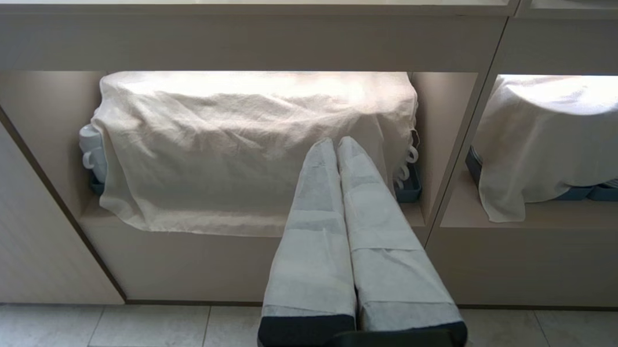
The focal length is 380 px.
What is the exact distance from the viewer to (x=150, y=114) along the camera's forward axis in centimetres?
84.1

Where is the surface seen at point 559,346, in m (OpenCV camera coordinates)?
(0.718, 0.497, 1.080)

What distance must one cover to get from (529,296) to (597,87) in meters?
0.604

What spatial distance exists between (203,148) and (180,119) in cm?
8.6

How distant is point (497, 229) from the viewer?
0.876 meters

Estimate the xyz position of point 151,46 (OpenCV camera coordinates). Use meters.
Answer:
(-0.236, -0.190, 0.555)

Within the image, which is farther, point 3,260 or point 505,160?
point 3,260

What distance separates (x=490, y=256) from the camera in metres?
0.949

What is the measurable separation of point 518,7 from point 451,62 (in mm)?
110

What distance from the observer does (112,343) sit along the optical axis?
1071 mm

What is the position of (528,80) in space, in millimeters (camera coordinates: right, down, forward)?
(490, -208, 841)

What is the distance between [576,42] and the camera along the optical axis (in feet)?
1.812

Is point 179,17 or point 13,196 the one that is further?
point 13,196

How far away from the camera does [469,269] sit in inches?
39.07

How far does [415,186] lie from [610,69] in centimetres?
42.3

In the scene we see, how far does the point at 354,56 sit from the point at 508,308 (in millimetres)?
989

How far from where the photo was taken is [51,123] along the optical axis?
75.0cm

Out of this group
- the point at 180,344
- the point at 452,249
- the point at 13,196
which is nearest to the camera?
the point at 13,196

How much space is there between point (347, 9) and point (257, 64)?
15.5cm

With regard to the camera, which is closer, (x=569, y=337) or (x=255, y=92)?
(x=255, y=92)

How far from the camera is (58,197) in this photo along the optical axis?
0.799m

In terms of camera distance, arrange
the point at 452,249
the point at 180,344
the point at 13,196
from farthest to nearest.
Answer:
the point at 180,344 > the point at 452,249 > the point at 13,196

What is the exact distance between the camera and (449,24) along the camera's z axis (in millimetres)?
535
